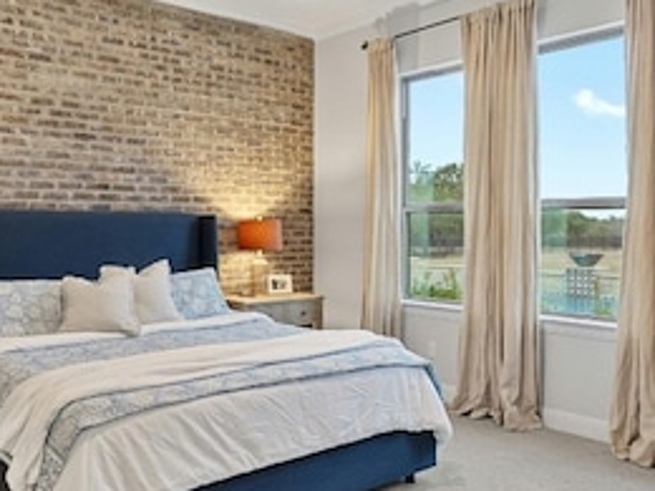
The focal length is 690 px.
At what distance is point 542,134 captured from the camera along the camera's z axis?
15.6 feet

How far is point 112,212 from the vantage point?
15.9 feet

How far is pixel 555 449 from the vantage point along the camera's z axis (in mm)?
4261

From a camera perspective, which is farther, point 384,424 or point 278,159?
point 278,159

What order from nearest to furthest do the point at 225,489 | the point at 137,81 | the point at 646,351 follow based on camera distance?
the point at 225,489 → the point at 646,351 → the point at 137,81

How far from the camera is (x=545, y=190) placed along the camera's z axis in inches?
189

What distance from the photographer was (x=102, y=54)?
15.8 ft

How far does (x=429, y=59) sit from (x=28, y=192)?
3154mm

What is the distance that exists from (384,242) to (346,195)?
0.67m

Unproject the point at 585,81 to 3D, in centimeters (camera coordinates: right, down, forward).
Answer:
(165, -107, 464)

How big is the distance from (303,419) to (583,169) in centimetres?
272

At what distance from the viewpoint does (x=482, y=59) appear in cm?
488

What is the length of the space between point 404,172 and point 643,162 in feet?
6.61

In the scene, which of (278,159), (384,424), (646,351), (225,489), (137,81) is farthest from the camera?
(278,159)

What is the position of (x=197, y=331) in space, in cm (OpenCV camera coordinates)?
(-79, 51, 405)

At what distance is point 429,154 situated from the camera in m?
5.58

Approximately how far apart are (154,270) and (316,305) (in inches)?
73.9

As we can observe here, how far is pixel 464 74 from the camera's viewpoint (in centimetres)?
500

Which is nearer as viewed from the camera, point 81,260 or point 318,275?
point 81,260

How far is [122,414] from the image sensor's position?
2485 millimetres

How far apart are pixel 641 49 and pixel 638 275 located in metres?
1.29

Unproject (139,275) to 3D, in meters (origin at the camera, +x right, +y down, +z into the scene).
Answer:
(-1.25, 0.20, 4.41)

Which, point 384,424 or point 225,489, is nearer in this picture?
point 225,489
